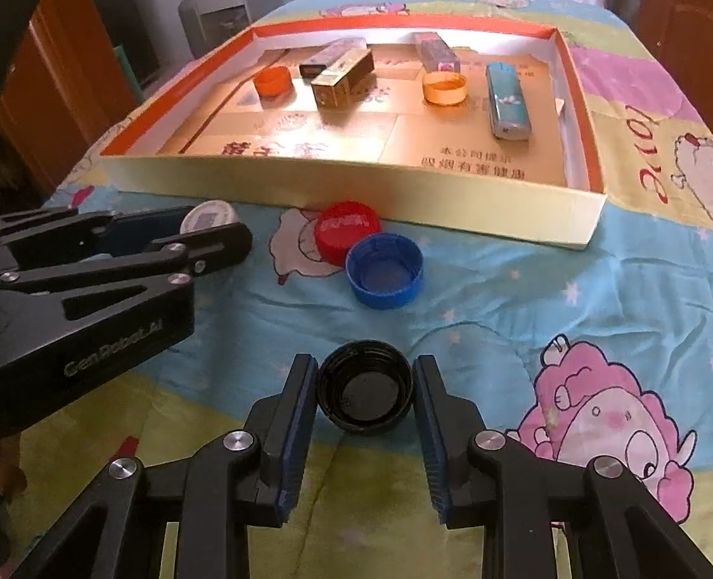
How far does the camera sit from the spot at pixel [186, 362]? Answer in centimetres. 15.3 centimetres.
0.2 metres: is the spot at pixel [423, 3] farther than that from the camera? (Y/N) Y.
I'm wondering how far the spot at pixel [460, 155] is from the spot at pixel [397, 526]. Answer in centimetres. 17.9 centimetres.
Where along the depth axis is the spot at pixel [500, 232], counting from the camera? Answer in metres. 0.162 metres.
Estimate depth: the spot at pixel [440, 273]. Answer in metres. 0.158 metres.
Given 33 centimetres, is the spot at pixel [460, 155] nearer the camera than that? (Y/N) Y.
